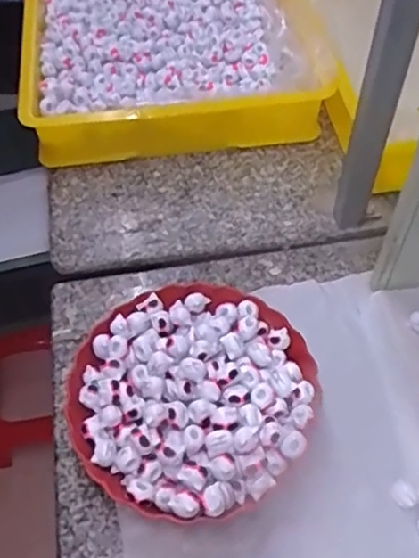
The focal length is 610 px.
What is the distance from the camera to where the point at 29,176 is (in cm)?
116.8

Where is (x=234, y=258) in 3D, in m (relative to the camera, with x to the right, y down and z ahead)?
(0.030, -0.025, 0.764)

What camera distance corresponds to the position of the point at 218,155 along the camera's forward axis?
33.80 inches

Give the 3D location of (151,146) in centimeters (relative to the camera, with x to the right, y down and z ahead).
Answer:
(-8.0, -18.2, 83.7)

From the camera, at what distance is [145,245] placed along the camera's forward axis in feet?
2.52

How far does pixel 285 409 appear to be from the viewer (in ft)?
2.00

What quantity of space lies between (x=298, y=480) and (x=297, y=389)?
0.299ft

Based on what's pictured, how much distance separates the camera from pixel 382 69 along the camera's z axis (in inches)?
23.11

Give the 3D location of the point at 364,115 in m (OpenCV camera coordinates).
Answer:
(0.162, -0.172, 0.643)

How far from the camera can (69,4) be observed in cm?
98.9

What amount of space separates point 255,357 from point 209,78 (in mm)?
424

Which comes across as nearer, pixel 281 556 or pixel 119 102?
pixel 281 556

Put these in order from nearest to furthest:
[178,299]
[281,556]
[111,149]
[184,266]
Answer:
1. [281,556]
2. [178,299]
3. [184,266]
4. [111,149]

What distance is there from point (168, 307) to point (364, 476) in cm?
26.1

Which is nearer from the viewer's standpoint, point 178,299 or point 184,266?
point 178,299

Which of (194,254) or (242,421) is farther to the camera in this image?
(194,254)

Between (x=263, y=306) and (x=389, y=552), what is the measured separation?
0.854 ft

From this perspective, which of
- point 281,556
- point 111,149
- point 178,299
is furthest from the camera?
point 111,149

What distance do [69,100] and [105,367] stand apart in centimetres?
41.0

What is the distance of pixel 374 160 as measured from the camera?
69.4cm

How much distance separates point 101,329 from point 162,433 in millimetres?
129

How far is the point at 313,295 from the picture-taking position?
2.369 feet

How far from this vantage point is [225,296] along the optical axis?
68.4 centimetres
